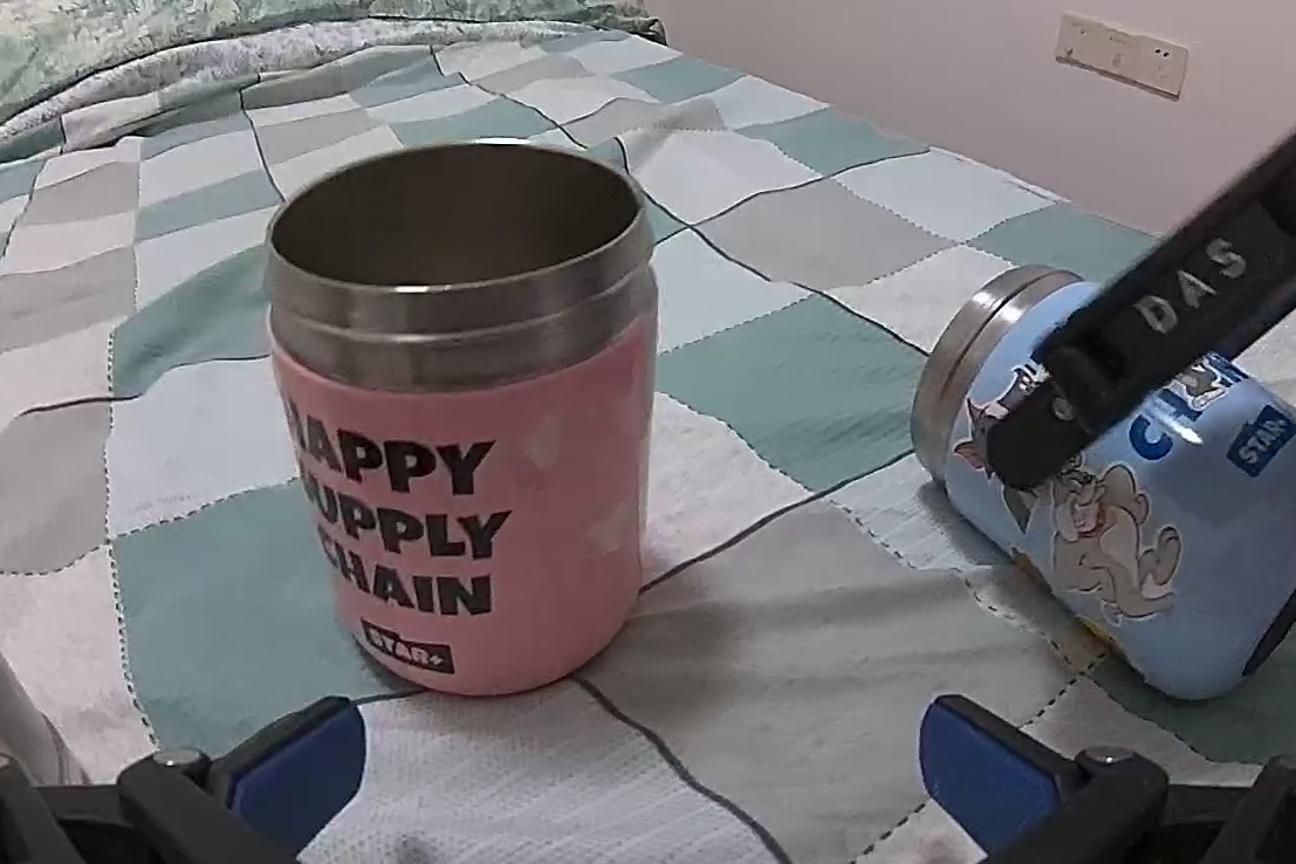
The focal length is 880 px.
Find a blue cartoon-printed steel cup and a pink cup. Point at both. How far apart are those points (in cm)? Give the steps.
Blue cartoon-printed steel cup: at (1165, 516), depth ≈ 17.1 cm
Pink cup: at (463, 434), depth ≈ 15.1 cm
Difference across the image ≈ 14.9 cm
Depth difference = 17.1 − 15.1 = 2.0 cm
Total distance = √(difference across the image² + depth difference²) = √(14.9² + 2.0²) = 15.0 cm
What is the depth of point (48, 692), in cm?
19.2
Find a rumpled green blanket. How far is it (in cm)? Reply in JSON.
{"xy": [64, 25], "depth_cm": 65.0}
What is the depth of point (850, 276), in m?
0.379
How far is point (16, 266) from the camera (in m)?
0.430
